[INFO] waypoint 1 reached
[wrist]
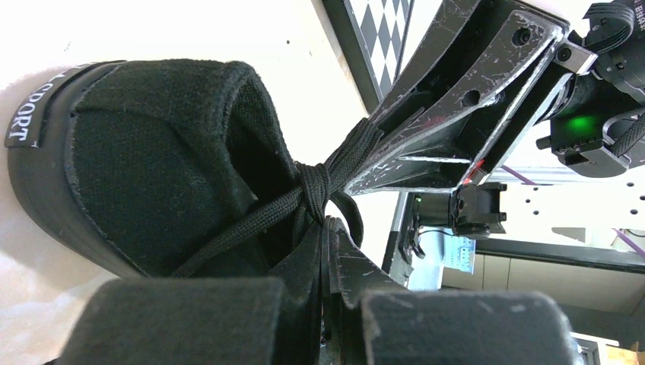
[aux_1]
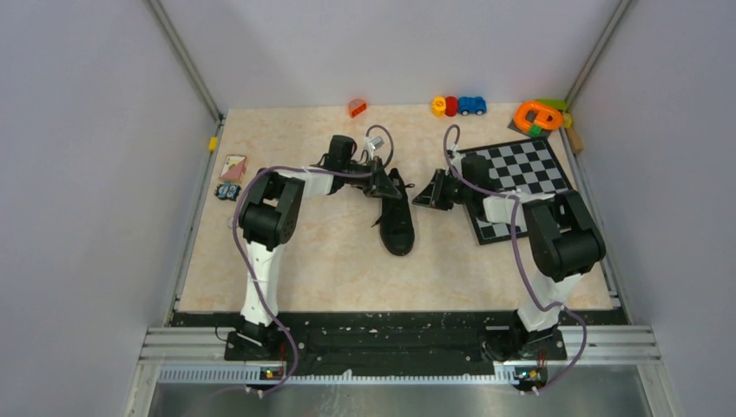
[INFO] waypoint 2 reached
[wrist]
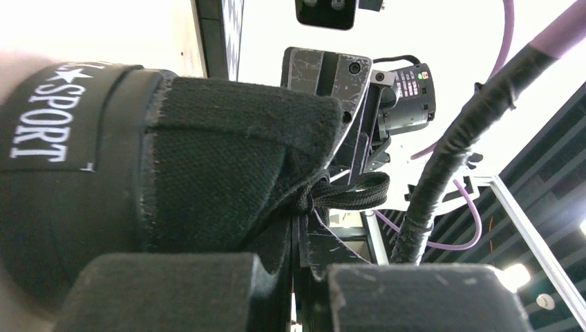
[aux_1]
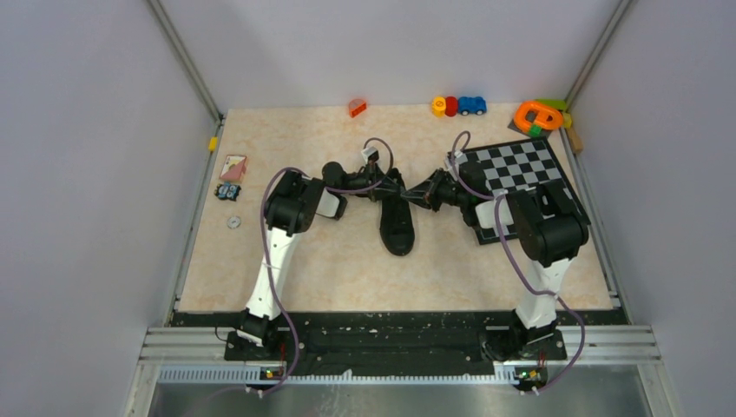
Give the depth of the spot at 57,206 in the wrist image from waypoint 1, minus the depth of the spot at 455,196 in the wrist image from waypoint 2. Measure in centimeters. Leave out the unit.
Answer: -41.1
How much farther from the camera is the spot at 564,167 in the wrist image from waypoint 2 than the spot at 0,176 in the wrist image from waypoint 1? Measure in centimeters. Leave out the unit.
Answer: 205.8
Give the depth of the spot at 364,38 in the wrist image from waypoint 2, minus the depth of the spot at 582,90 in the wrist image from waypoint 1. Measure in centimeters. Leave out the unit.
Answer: 44.7
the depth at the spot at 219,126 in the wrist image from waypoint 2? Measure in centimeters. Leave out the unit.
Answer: 6.5
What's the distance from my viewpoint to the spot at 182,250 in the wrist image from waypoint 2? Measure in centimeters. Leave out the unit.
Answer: 6.9
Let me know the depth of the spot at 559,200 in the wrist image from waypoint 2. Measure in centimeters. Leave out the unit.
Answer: 216.2
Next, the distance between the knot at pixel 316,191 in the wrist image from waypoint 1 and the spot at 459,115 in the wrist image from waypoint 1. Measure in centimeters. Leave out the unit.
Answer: 8.8
